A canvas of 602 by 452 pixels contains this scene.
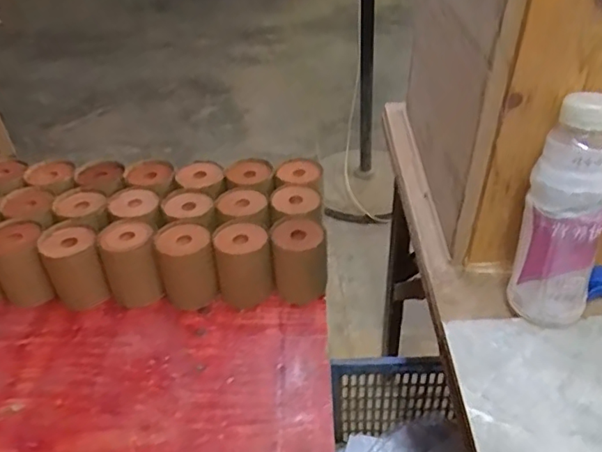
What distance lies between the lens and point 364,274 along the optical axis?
1498 mm

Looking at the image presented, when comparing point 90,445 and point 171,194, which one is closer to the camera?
point 90,445

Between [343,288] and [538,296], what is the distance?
1.028 metres

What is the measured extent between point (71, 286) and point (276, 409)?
38.2 cm

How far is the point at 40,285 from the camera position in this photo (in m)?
0.867

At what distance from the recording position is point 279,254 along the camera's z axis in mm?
811

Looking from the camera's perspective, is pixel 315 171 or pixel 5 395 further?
pixel 315 171

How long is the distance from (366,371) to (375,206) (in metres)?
0.800

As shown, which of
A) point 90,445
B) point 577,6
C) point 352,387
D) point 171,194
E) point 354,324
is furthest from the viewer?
point 354,324

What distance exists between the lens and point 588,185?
411 millimetres

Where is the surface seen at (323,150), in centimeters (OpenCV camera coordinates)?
(8.9, -29.5, 213.6)

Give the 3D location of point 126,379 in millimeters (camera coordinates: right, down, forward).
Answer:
(-238, 210, 763)

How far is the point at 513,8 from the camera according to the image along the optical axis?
1.287 ft

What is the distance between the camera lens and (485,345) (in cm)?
46.3

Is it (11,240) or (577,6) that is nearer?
(577,6)

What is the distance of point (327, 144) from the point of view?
214.2cm

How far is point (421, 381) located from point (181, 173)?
575 mm

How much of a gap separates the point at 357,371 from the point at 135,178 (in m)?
0.521

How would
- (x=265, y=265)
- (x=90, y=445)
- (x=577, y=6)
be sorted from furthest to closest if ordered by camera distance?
(x=265, y=265)
(x=90, y=445)
(x=577, y=6)

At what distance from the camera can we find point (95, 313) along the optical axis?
33.84 inches

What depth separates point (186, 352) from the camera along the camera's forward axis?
79.7 cm

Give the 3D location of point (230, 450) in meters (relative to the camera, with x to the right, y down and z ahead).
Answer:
(-0.086, 0.276, 0.680)

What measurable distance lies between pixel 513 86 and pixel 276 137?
68.17 inches
